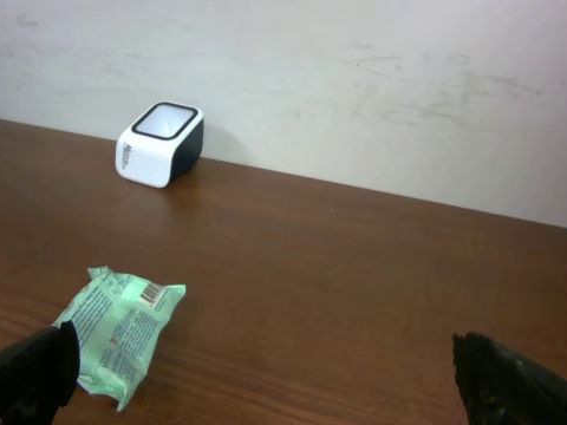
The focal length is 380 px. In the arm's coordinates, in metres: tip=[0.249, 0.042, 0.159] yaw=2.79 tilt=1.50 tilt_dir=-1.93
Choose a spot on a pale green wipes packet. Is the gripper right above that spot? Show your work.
Pale green wipes packet: at (122, 307)
Where the gripper would land: below the picture
Gap right in the picture ≈ -0.090 m
Gap up in the picture ≈ 0.147 m
Picture right, in the arm's axes = (cos(yaw), sin(yaw)) = (cos(2.79), sin(2.79)) = (-0.939, 0.344)
Picture up, in the arm's axes = (-sin(yaw), cos(yaw)) = (-0.344, -0.939)
Move = gap right × picture right + gap up × picture up = -0.090 × (-0.939, 0.344) + 0.147 × (-0.344, -0.939) = (0.034, -0.169) m
Goal = tip + move = (0.249, 0.042) + (0.034, -0.169) = (0.283, -0.127) m
Distance to move = √(0.034² + (-0.169)²) = 0.172 m
Lined up (within 0.02 m)? 0.172 ≥ 0.02, so no
